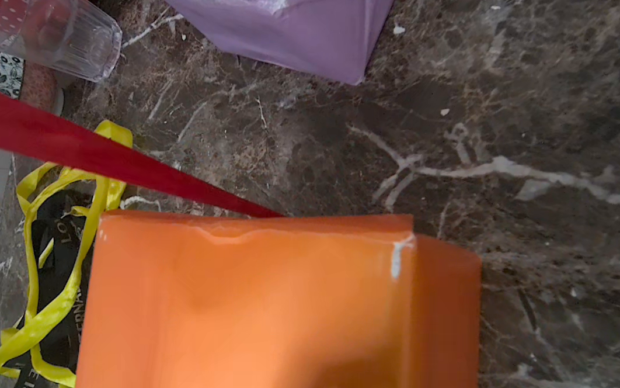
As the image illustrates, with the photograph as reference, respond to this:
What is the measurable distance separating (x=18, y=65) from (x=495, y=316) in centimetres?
57.1

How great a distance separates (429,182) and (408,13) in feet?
0.309

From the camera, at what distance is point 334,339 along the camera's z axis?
10.9cm

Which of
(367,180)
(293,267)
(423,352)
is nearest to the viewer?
(423,352)

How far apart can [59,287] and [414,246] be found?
0.367 meters

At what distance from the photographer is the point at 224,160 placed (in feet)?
0.965

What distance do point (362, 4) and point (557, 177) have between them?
4.81 inches

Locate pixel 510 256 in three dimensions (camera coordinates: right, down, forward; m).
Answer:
(0.089, 0.026, 0.181)

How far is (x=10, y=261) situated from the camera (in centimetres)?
48.8

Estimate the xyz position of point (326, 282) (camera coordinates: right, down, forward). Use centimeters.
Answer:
(0.4, 2.4, 11.4)

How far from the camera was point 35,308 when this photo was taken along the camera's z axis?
0.344 meters

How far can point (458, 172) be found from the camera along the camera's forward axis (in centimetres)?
20.0

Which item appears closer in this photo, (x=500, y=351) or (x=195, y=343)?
(x=195, y=343)

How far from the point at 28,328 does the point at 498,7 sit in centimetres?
42.6

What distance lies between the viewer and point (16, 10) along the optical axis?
384 millimetres

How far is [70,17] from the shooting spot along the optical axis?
1.203 feet

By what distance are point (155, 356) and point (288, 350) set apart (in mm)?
63

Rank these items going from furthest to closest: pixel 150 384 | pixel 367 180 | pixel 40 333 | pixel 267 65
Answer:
1. pixel 40 333
2. pixel 267 65
3. pixel 367 180
4. pixel 150 384

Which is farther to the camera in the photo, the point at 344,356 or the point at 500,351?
the point at 500,351

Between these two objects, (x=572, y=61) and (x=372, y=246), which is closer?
(x=372, y=246)

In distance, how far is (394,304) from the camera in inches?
4.01

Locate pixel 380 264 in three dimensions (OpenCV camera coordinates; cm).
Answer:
(1.9, 1.8, 10.6)

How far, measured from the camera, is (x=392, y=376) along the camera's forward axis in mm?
99
